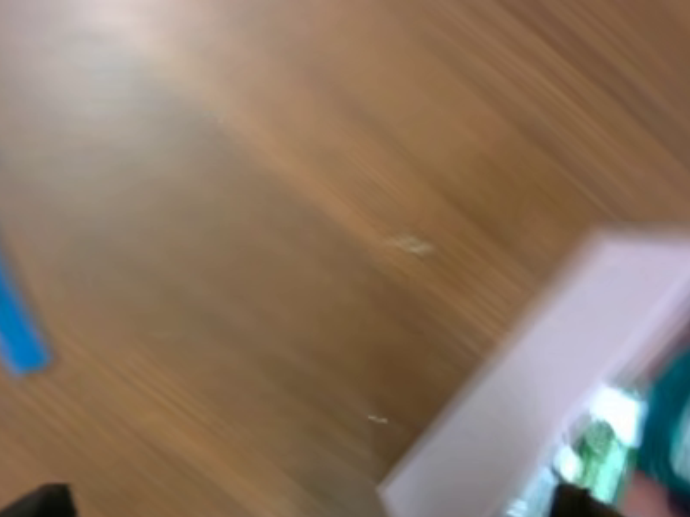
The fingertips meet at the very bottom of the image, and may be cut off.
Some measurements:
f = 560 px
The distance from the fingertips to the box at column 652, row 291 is 22.9 cm.
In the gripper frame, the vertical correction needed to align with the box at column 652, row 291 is 3.2 cm down.
